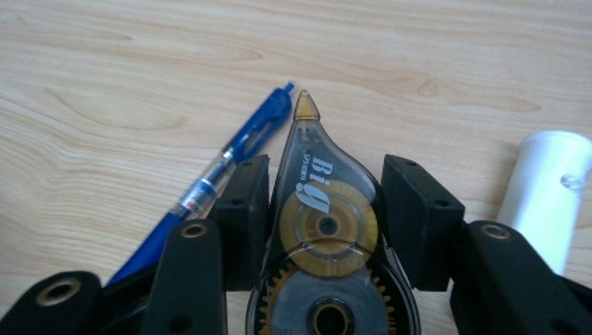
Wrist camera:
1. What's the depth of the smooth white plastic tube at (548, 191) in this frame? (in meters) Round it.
0.12 meters
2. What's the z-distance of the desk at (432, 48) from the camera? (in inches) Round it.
8 inches
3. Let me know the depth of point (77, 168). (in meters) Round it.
0.16 meters
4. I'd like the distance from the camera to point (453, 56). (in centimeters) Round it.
19 centimeters
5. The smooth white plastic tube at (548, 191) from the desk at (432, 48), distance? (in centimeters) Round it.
12 centimeters
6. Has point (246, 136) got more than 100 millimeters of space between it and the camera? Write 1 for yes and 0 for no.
1
